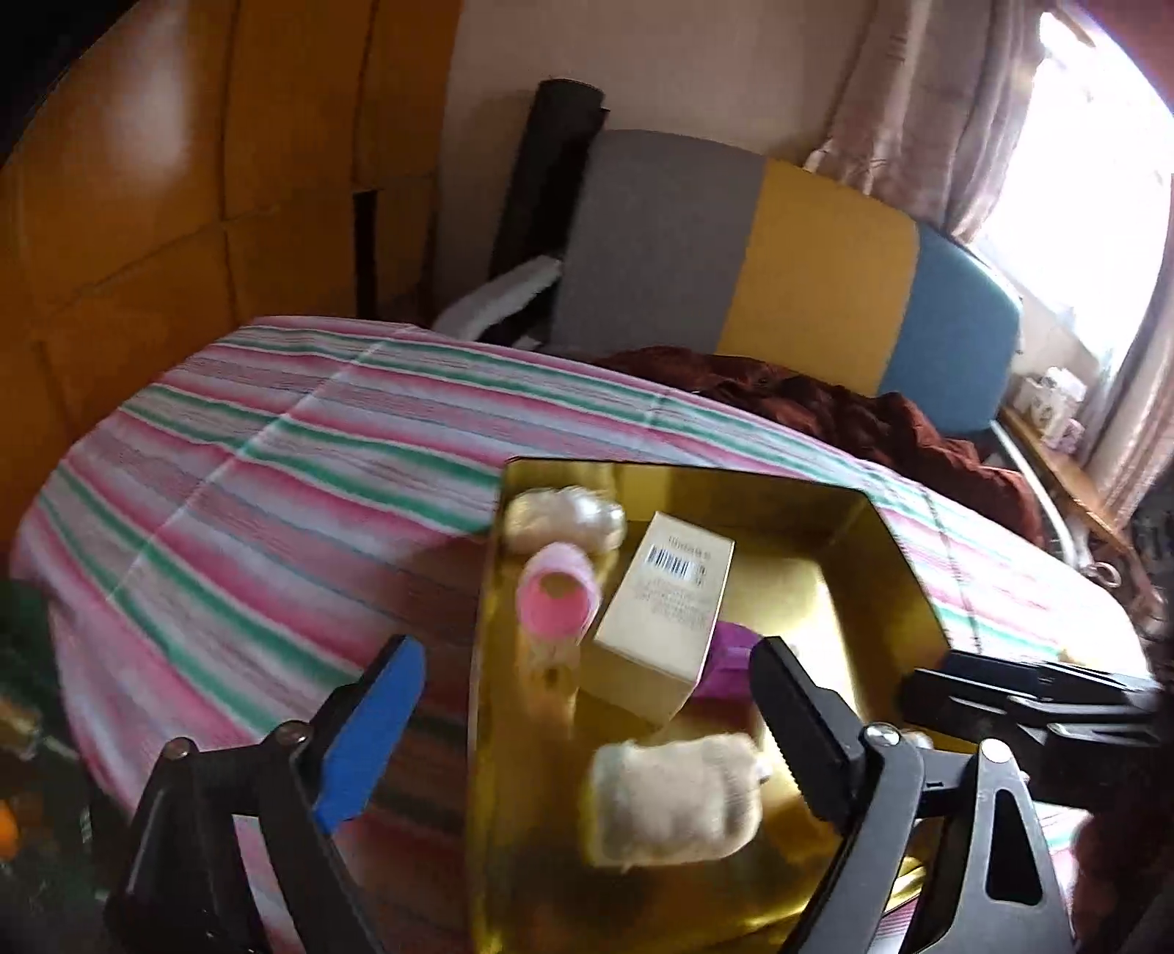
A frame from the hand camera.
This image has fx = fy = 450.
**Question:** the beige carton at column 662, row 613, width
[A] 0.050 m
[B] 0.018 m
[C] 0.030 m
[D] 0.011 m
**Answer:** [A] 0.050 m

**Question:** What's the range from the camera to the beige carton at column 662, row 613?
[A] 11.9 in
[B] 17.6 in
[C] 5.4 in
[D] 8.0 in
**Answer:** [D] 8.0 in

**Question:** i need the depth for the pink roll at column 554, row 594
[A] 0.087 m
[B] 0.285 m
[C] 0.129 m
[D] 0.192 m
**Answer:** [D] 0.192 m

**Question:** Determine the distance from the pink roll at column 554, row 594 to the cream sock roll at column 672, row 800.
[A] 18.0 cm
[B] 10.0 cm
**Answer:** [B] 10.0 cm

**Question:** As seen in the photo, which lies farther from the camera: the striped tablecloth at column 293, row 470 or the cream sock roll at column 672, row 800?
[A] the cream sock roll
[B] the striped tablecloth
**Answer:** [B] the striped tablecloth

